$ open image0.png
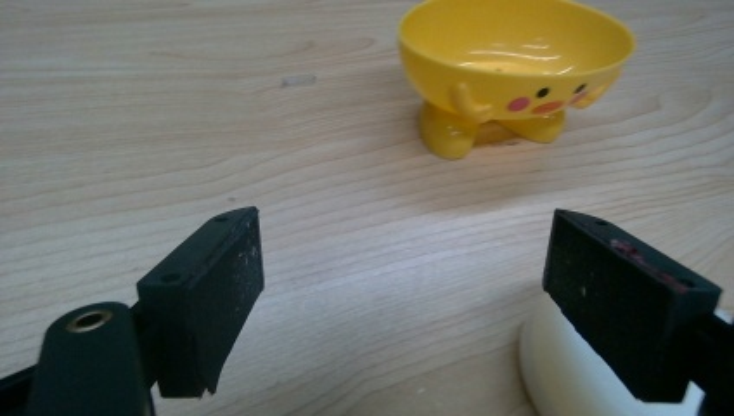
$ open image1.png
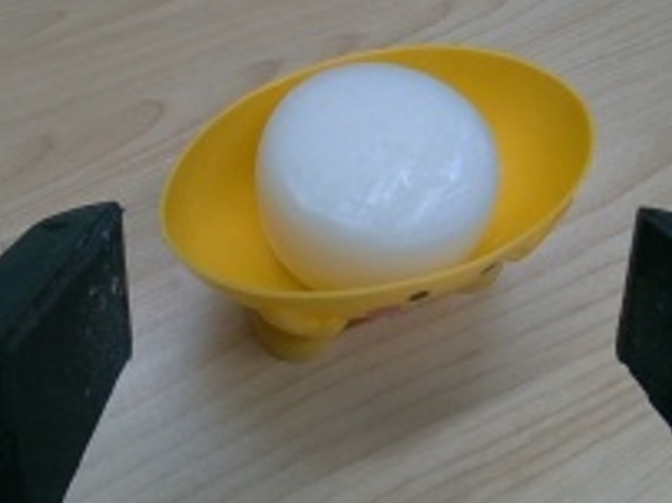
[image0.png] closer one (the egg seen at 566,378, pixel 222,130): the egg seen at 566,378
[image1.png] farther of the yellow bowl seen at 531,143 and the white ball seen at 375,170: the yellow bowl
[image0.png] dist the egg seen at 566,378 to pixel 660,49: 32 cm
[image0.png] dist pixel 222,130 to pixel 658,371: 19 cm
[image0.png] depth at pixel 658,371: 6 cm
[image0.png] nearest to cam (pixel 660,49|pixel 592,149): pixel 592,149
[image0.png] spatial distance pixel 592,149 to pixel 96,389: 25 cm
